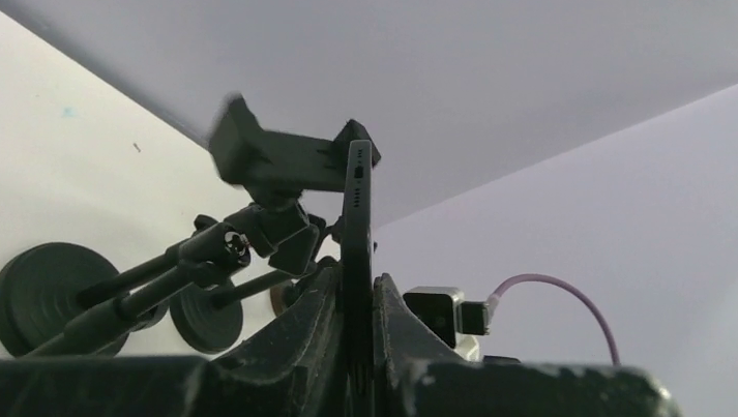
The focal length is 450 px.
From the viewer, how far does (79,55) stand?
520mm

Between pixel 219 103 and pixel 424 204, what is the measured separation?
535 millimetres

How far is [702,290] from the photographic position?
778 mm

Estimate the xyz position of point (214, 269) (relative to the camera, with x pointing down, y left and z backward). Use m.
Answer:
(0.041, 0.104, -0.301)

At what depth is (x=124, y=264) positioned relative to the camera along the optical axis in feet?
1.480

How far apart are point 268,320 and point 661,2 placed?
73.3 cm

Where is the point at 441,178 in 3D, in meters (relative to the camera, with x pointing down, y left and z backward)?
(-0.062, -0.152, -0.945)

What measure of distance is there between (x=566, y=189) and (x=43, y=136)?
885 millimetres

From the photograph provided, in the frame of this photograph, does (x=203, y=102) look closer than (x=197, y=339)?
No

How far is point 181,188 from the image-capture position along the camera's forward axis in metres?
0.588

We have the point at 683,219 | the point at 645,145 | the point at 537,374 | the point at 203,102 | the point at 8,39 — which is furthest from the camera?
the point at 645,145

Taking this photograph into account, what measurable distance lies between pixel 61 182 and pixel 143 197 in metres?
0.099

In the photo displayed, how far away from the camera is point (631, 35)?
0.698 m

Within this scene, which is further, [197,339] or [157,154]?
[157,154]

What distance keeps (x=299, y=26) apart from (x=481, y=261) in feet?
1.997

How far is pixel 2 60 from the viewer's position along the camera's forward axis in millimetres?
421

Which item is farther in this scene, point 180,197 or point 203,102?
point 203,102

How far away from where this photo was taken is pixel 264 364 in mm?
72

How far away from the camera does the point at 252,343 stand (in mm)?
83

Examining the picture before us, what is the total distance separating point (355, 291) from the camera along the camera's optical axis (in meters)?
0.112

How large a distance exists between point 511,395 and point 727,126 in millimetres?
1091

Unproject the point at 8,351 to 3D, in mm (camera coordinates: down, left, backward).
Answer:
(101, 254, -313)

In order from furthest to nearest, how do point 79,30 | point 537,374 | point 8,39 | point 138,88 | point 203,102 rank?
point 203,102, point 138,88, point 79,30, point 8,39, point 537,374
